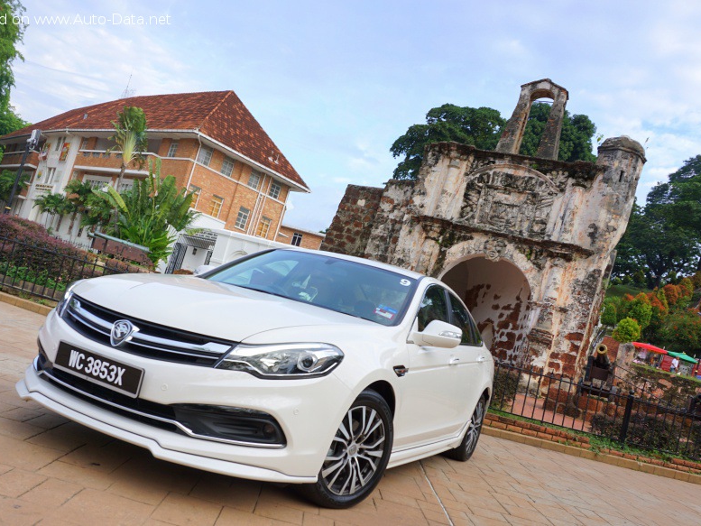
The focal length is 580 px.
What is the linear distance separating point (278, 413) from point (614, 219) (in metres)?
12.7

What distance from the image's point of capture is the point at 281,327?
3.10m

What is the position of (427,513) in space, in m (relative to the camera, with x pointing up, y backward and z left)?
(-1.69, -3.88, -0.52)

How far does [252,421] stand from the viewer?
294 cm

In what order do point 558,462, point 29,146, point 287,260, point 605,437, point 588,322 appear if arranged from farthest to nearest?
1. point 29,146
2. point 588,322
3. point 605,437
4. point 558,462
5. point 287,260

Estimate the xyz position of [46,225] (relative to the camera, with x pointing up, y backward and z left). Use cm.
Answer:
(264, -4140, 2109)

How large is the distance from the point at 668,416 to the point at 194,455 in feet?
35.1

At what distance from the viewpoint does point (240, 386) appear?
2884 mm

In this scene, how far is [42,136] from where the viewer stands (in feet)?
144

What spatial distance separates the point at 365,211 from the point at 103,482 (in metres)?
14.1

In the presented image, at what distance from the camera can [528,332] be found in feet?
45.0

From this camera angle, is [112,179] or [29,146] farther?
[112,179]

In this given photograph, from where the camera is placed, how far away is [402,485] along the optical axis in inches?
175

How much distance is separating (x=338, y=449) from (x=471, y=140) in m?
39.4

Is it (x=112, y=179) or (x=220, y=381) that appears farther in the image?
(x=112, y=179)

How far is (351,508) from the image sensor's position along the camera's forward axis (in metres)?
3.55

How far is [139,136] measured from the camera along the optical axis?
105 feet

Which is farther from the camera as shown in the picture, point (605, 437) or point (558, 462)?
point (605, 437)

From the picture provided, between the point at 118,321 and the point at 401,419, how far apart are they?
1.86 metres

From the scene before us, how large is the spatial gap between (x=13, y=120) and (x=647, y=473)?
196ft

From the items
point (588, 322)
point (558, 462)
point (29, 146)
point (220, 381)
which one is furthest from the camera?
point (29, 146)

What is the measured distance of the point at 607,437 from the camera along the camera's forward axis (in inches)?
382

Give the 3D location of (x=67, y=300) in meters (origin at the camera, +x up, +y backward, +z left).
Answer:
(-0.23, -3.55, 1.69)
